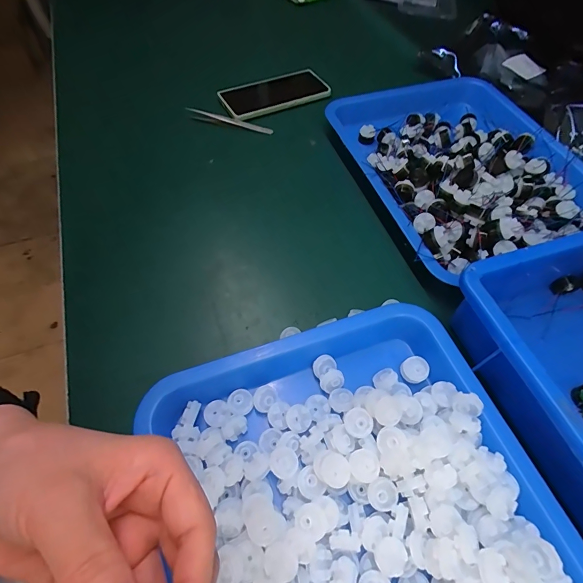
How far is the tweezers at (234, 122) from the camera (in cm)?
47.9
